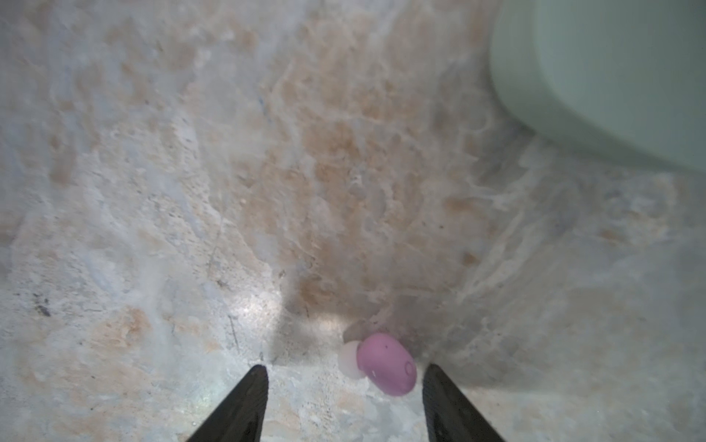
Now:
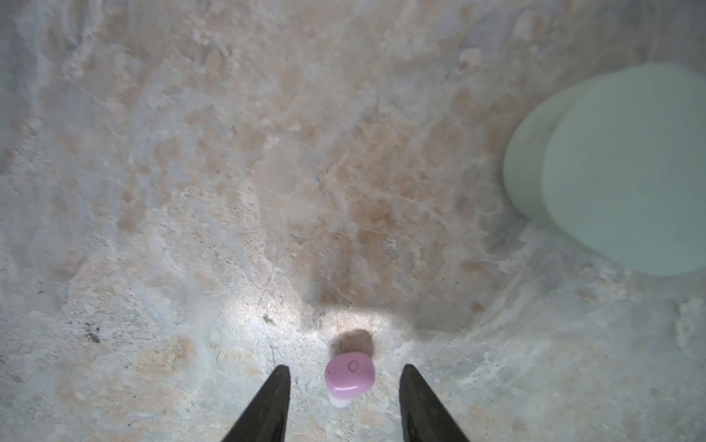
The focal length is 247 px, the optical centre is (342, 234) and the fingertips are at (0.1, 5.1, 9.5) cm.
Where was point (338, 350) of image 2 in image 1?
[304, 319]
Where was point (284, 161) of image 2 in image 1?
[219, 81]
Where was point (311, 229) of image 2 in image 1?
[259, 167]
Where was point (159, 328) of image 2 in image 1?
[107, 297]
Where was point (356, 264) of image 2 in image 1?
[316, 209]
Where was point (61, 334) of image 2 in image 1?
[11, 307]
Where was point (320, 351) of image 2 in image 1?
[285, 321]
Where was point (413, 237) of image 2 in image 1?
[383, 169]
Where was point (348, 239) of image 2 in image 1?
[303, 177]
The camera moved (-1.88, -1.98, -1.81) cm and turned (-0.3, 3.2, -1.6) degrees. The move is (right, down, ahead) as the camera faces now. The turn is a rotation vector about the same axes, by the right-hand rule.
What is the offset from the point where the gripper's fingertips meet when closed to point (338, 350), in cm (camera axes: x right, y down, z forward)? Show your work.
In image 1: (304, 319)
Lens distortion: small
With the camera's turn undone = (304, 319) rotated by (0.3, -3.2, 1.6) degrees = (287, 317)
Disparity in x = 287 - 338 = -51 px
Pixels from centre = 287 - 342 = -55 px
Depth = (focal length * move right - pixels from centre * move ahead) / disparity = (247 * (-1.88) - (-55) * (-1.81)) / (-51) = (-464.36 - 99.55) / (-51) = -563.91 / (-51) = 11.1 cm
Right of the camera ~ -0.2 cm
Down from the camera ~ 4.8 cm
Offset = (right, down, depth) - fingertips = (-0.2, 4.8, 11.1) - (0.1, 5.1, 9.5) = (-0.3, -0.3, 1.6) cm
Between the fingers? no
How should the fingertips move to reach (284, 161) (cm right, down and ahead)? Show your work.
In image 1: (219, 81)
Lens distortion: small
With the camera's turn undone = (219, 81) rotated by (0.3, -3.2, 1.6) degrees = (205, 71)
Disparity in y = 71 - 161 = -90 px
Pixels from centre = 71 - 234 = -163 px
Depth = (focal length * move down - pixels from centre * move ahead) / disparity = (247 * (-1.98) - (-163) * (-1.81)) / (-90) = (-489.06 - 295.03) / (-90) = -784.09 / (-90) = 8.7 cm
Right of the camera ~ -2.0 cm
Down from the camera ~ -2.4 cm
Offset = (right, down, depth) - fingertips = (-2.0, -2.4, 8.7) - (0.1, 5.1, 9.5) = (-2.1, -7.5, -0.8) cm
Between the fingers? no
